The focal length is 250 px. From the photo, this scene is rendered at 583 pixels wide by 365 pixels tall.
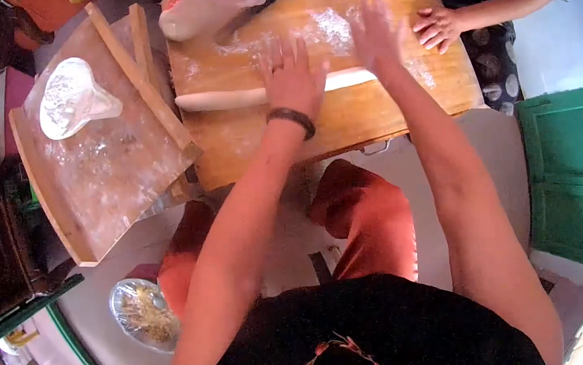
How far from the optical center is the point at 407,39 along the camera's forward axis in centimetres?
45.1

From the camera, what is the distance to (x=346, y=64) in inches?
17.24

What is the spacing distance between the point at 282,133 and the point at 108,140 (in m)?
0.282

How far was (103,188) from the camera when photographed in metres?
0.322

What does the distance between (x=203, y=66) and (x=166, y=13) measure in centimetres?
14.2

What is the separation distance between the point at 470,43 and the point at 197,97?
0.682 m

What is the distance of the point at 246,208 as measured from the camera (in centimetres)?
28.3

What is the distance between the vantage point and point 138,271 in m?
0.635

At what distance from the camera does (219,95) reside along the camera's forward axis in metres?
0.398

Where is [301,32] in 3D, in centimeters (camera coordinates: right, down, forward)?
(2.1, -29.1, 42.8)

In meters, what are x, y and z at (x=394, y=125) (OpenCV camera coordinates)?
(0.216, -0.117, 0.487)

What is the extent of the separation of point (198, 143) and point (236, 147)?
0.228 feet

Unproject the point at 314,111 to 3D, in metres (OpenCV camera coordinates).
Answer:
(0.035, -0.103, 0.356)

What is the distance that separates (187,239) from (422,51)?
63.7 cm

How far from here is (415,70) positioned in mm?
458

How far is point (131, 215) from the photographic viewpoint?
33.2 cm

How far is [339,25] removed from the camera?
0.434 metres
